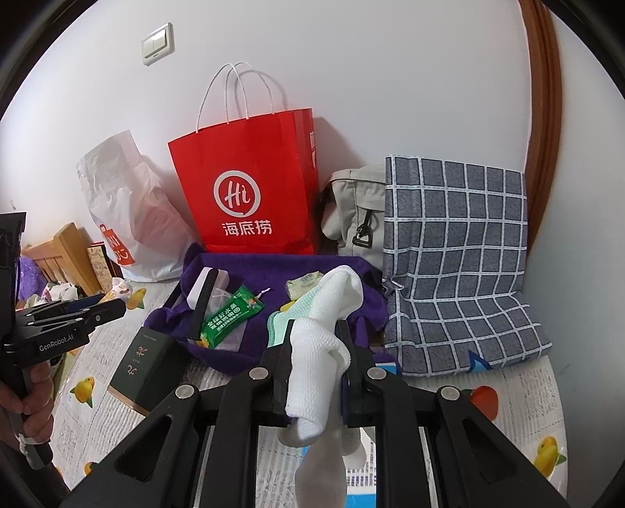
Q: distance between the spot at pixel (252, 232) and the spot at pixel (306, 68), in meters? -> roughly 0.317 meters
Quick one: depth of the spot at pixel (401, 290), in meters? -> roughly 0.339 meters
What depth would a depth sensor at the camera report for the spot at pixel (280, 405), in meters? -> roughly 0.067 meters
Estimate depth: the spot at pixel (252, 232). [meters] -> roughly 0.409 meters
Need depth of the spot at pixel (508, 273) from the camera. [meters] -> roughly 0.309 meters
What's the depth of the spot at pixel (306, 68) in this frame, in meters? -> roughly 0.319 meters
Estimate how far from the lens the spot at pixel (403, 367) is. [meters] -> roughly 0.253 meters
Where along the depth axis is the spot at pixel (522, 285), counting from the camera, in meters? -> roughly 0.316 meters
